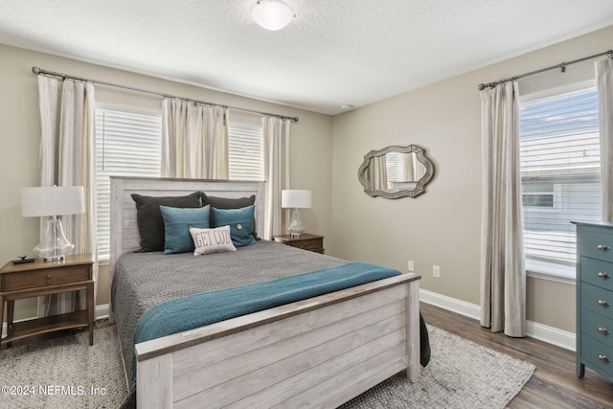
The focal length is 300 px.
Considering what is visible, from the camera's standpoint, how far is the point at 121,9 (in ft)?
6.74

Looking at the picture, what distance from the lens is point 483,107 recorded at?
2.86 metres

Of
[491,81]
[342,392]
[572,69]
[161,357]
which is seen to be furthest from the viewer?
[491,81]

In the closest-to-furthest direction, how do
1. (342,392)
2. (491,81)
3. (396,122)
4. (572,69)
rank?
(342,392)
(572,69)
(491,81)
(396,122)

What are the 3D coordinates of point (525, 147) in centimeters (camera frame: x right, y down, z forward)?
(200, -53, 272)

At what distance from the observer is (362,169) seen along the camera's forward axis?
165 inches

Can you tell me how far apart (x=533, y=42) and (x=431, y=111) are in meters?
1.06

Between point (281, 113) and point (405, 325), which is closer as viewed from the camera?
point (405, 325)

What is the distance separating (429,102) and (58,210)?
3.72m

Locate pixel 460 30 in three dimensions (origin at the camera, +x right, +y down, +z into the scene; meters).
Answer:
(1.19, -1.35, 2.30)

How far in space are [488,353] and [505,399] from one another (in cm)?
55

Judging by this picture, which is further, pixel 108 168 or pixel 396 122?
pixel 396 122

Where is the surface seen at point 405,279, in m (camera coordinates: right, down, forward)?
(0.64, 0.48, 1.92)

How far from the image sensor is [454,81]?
10.4 ft

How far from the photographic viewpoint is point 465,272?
3.10m

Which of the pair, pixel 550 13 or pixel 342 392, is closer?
pixel 342 392

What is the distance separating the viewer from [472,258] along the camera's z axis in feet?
9.98

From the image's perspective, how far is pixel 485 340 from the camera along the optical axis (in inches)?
99.5

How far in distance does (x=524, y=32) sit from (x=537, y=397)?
2.58 meters

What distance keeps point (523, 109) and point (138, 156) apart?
3.80 meters

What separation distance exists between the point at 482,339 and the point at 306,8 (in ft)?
9.70

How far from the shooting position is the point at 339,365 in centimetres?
160

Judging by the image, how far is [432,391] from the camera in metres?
1.84
